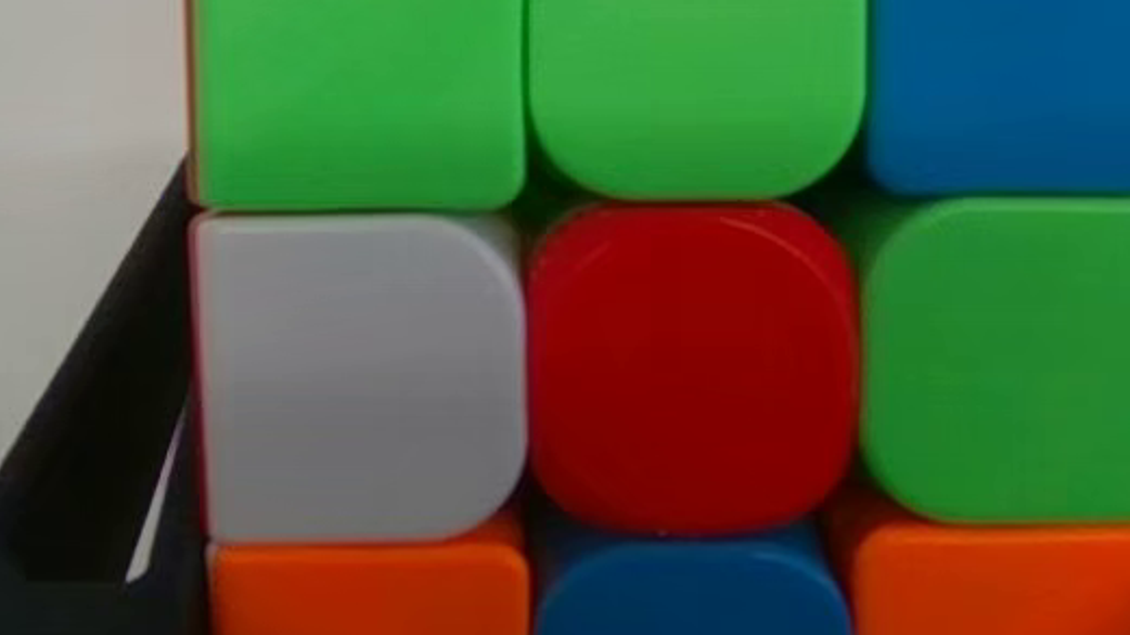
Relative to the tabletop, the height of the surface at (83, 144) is 0 centimeters.
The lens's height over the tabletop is 19 centimeters.
